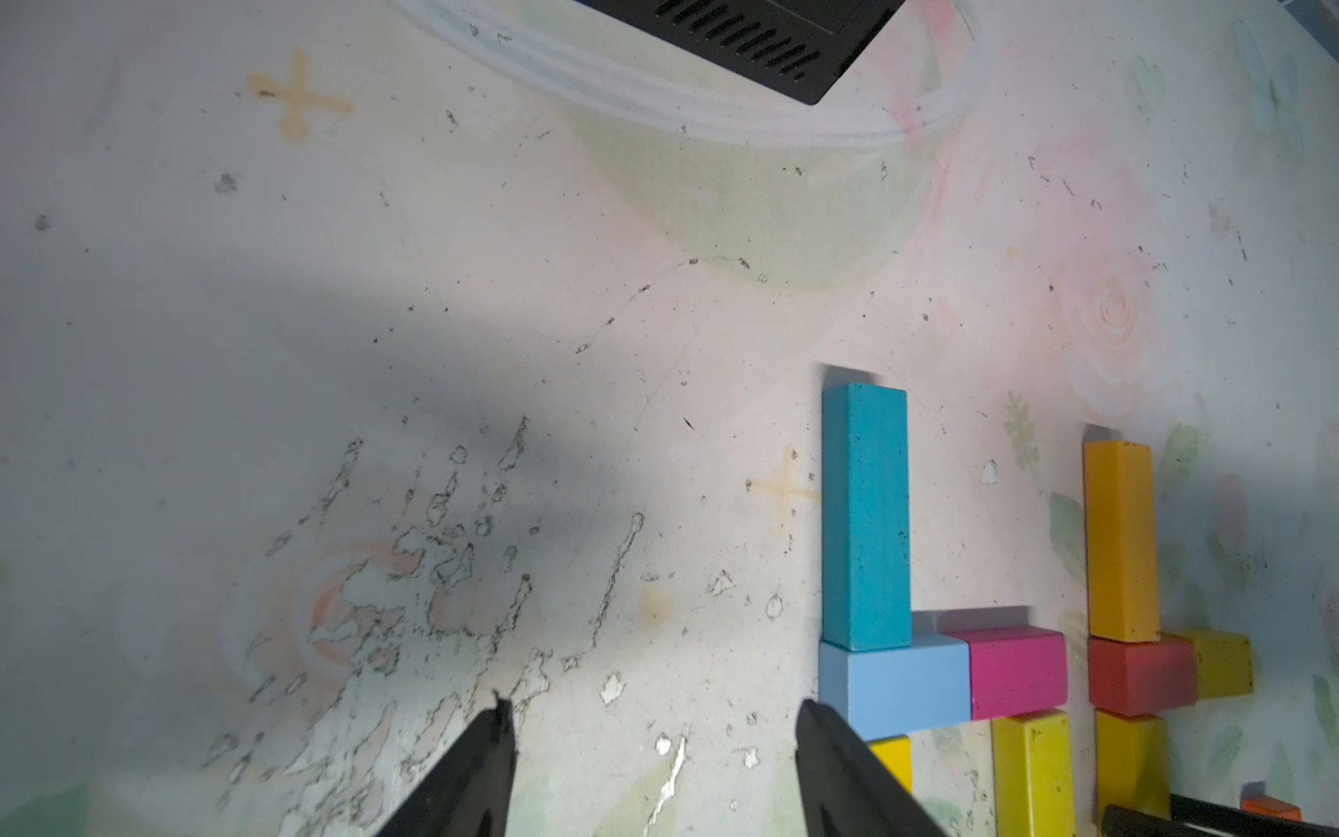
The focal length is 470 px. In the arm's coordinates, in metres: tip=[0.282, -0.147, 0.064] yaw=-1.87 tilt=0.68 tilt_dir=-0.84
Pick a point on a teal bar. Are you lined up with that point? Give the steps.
Teal bar: at (866, 515)
Spot straight below the gripper: (592, 630)
Offset right in the image ≈ 0.094 m
Offset up in the image ≈ 0.031 m
Image right, in the arm's axes = (cos(yaw), sin(yaw)) = (cos(-1.87), sin(-1.87)) = (-0.295, -0.956)
Image up, in the arm's axes = (-sin(yaw), cos(yaw)) = (0.956, -0.295)
Move = offset right × image right + offset up × image up = 0.094 × (-0.295, -0.956) + 0.031 × (0.956, -0.295) = (0.002, -0.099) m
Target = tip + move = (0.282, -0.147) + (0.002, -0.099) = (0.284, -0.246) m
Distance to move = √(0.002² + (-0.099)²) = 0.099 m
Lined up (within 0.02 m)? 0.099 ≥ 0.02, so no
